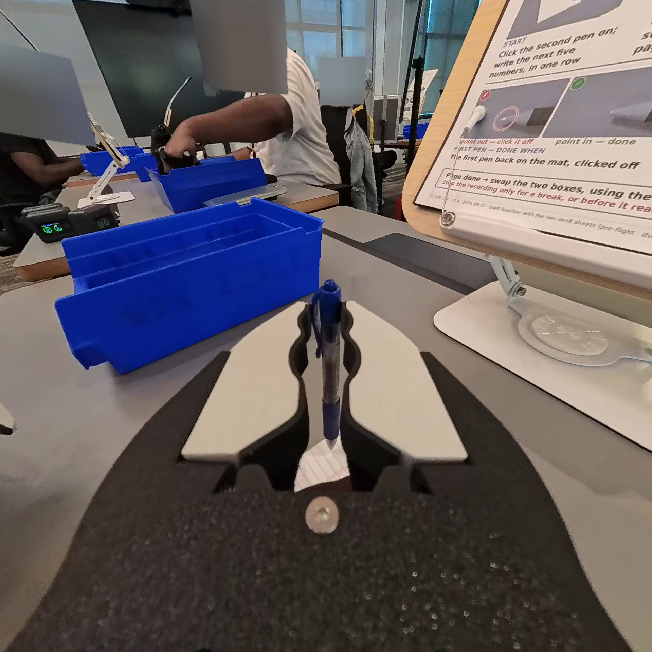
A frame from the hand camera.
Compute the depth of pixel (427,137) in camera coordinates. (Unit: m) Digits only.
0.262
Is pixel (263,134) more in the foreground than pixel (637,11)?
No.
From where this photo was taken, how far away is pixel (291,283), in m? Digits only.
0.371
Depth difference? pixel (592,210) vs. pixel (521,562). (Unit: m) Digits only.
0.127
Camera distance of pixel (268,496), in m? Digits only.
0.052
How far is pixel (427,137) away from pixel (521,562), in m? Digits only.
0.315
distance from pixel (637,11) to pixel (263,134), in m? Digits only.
0.870
